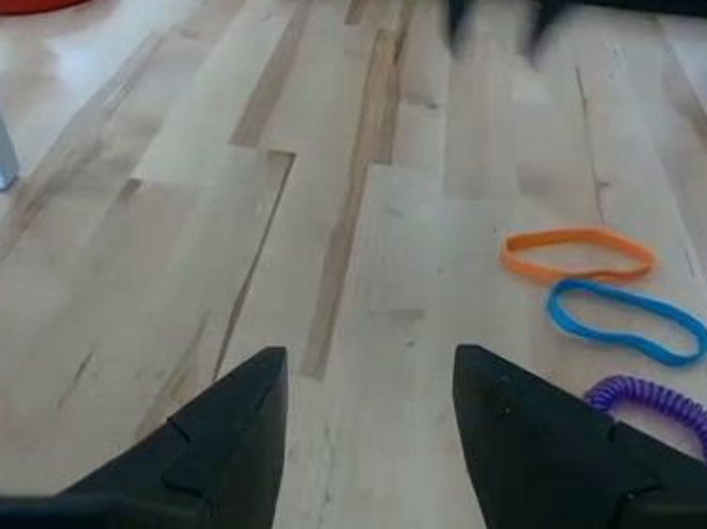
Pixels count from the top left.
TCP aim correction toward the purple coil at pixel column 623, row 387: Right by 116 millimeters, then down by 79 millimeters
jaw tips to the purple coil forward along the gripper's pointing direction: 121 millimeters
